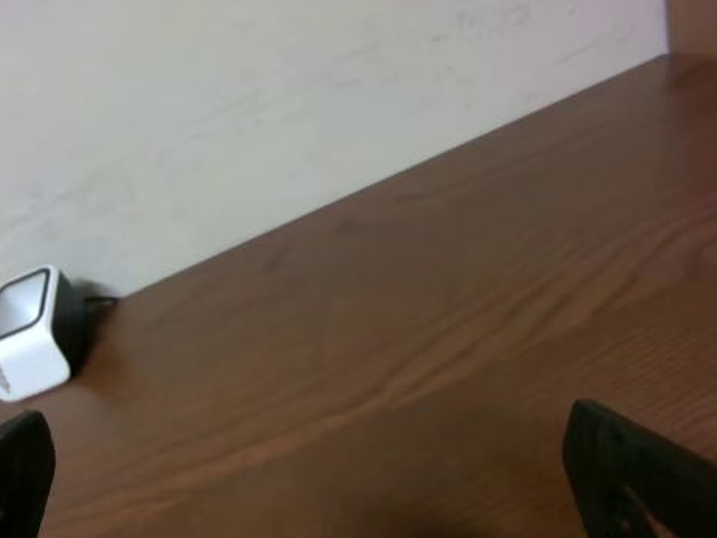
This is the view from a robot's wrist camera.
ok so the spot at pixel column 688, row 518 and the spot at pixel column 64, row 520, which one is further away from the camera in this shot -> spot at pixel column 64, row 520
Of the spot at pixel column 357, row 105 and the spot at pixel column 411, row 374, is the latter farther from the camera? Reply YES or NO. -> NO.
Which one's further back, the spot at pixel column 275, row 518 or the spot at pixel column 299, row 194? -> spot at pixel column 299, row 194
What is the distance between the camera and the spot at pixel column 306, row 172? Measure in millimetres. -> 593
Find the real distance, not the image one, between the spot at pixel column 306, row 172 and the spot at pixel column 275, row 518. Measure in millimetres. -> 405
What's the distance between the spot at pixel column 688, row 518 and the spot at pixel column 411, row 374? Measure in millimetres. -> 273
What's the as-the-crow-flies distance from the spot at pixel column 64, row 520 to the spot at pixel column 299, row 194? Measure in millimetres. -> 406
